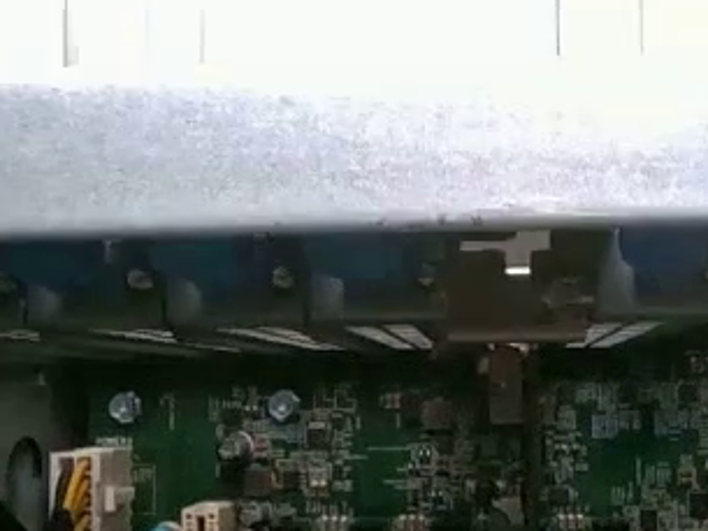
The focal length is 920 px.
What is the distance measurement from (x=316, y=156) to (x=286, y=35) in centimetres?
18.7

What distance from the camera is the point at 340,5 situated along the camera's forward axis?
0.883ft

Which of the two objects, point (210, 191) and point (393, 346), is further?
point (393, 346)

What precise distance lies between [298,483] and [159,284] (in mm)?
115

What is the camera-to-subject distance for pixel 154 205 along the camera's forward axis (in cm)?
9.3

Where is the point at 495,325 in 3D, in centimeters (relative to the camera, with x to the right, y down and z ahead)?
(2.0, 0.9, 13.0)

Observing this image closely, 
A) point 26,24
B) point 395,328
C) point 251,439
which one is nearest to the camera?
point 395,328

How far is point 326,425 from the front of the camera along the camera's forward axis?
0.238 m

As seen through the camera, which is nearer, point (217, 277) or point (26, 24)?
point (217, 277)

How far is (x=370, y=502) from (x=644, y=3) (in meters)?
0.158

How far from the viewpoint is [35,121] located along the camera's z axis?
0.094m

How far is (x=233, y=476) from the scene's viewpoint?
0.240 m

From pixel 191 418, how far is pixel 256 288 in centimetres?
12.0

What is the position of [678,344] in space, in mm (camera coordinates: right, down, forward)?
(84, 20, 226)

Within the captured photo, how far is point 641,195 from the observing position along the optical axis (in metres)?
0.086

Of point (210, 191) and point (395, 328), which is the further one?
point (395, 328)

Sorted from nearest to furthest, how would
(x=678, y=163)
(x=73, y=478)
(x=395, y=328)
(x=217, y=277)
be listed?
(x=678, y=163)
(x=217, y=277)
(x=395, y=328)
(x=73, y=478)

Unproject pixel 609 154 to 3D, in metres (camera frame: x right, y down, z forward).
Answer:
(0.025, -0.011, 0.087)

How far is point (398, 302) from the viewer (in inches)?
5.13

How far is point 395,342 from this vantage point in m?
0.200

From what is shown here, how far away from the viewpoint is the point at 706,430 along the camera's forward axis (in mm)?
222

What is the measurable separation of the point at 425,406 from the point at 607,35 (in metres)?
0.117
